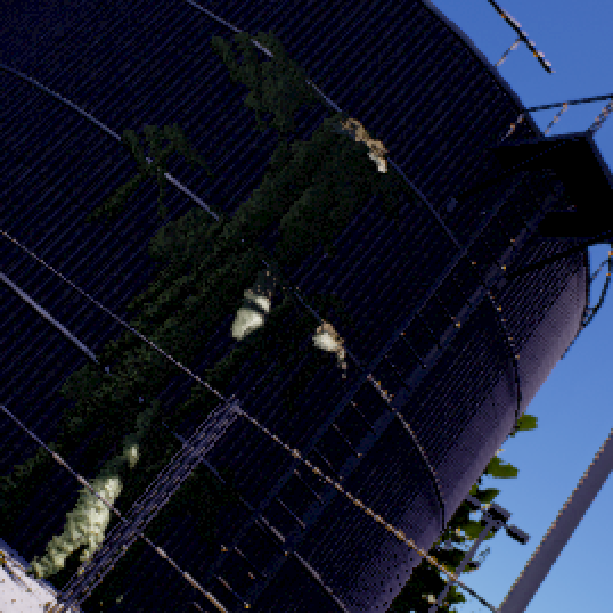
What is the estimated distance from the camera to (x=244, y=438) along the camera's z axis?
11894 millimetres

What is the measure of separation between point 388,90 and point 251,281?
4601 mm

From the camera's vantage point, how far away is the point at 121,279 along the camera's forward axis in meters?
11.4

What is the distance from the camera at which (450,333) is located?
13.9 m

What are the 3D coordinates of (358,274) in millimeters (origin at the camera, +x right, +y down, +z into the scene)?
(845, -581, 13053)

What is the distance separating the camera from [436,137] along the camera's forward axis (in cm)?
1403

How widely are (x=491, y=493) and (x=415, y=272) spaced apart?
17.7 meters

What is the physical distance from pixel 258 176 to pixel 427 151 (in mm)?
3380

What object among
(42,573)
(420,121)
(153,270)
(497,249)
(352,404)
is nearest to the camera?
(42,573)

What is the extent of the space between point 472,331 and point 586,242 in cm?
260

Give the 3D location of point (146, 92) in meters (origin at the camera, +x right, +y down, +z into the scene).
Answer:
(-2.84, -3.80, 12.53)

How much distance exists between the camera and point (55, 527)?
1039cm

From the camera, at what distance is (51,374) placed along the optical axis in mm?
10707

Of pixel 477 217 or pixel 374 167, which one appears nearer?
pixel 374 167

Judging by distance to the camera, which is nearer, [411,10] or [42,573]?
[42,573]

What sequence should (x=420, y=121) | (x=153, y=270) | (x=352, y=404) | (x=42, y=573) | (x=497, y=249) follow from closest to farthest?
(x=42, y=573), (x=153, y=270), (x=352, y=404), (x=420, y=121), (x=497, y=249)

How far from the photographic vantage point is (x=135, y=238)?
1161cm

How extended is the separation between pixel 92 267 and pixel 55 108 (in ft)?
10.5

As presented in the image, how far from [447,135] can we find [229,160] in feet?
14.2

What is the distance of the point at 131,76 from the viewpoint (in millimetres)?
12625

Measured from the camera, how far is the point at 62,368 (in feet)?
35.4

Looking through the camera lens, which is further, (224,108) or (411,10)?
(411,10)

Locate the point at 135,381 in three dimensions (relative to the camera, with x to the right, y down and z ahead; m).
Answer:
(-2.65, 1.14, 10.97)
